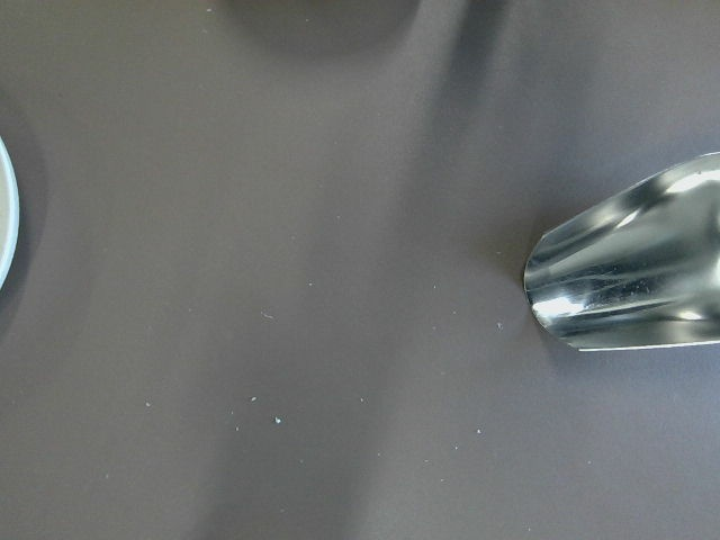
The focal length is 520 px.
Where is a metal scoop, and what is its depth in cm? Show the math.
Position in the image: (623, 276)
Opposite edges: (621, 193), (627, 348)
Span in pixels = √((627 - 621)² + (348 - 193)²) = 155 px
True span ≈ 8.8 cm
Depth = focal length · true span / span in pixels = 520 · 8.8 / 155 = 29.5 cm
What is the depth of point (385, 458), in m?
0.309
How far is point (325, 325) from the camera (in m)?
0.318
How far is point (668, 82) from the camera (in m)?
0.320
